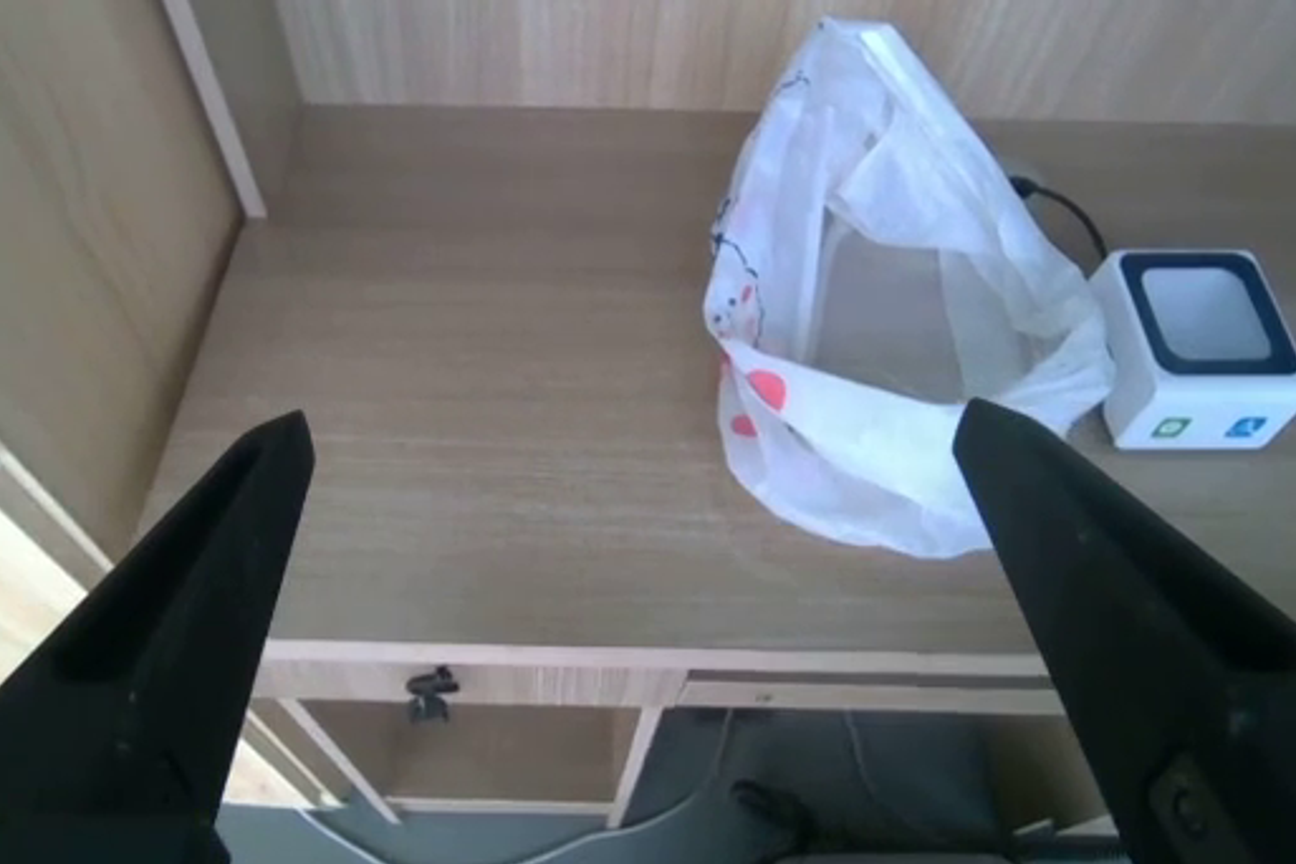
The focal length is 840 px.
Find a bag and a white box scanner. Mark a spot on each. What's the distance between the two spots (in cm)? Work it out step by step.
Bag: at (898, 301), depth ≈ 57.0 cm
White box scanner: at (1213, 380), depth ≈ 46.7 cm
Gap across the image ≈ 14.9 cm
Depth gap = 57.0 - 46.7 = 10.3 cm
Distance = √(gap across the image² + depth gap²) = √(14.9² + 10.3²) = 18.1 cm
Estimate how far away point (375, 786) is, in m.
0.885
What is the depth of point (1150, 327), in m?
0.482
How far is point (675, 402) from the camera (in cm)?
52.1
